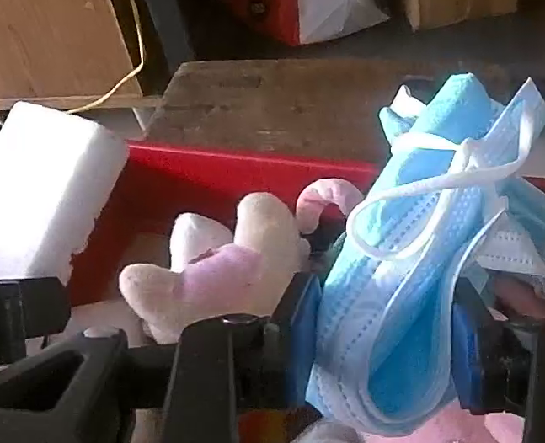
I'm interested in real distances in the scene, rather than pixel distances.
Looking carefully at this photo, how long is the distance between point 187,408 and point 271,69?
1.437 feet

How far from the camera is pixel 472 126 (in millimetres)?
144

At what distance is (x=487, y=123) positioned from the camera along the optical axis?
14.4 centimetres

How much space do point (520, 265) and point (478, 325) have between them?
4.67 inches

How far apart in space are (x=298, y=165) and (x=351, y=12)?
1.391 ft

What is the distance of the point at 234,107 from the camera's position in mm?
469

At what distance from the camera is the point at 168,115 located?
0.478 metres

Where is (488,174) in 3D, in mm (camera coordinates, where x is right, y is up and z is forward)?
(47, 10, 131)

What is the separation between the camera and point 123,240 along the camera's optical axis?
37.5 cm

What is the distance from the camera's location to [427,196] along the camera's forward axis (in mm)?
133

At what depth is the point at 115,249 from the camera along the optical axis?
0.371m

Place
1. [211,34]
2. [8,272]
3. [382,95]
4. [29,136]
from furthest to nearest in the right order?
[211,34] → [382,95] → [29,136] → [8,272]

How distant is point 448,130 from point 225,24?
0.611 metres

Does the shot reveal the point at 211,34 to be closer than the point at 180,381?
No

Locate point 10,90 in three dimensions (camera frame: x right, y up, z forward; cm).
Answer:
(-33.9, 15.5, 74.2)

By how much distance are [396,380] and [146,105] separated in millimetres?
627

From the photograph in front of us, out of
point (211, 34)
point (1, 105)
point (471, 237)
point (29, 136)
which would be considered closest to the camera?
point (471, 237)

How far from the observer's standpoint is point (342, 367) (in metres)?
0.128

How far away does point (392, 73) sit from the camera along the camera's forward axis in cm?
45.5

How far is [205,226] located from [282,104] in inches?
8.34

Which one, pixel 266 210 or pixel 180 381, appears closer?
pixel 180 381

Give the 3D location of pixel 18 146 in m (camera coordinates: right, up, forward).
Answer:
(-0.096, 0.025, 0.222)

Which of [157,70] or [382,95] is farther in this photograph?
[157,70]
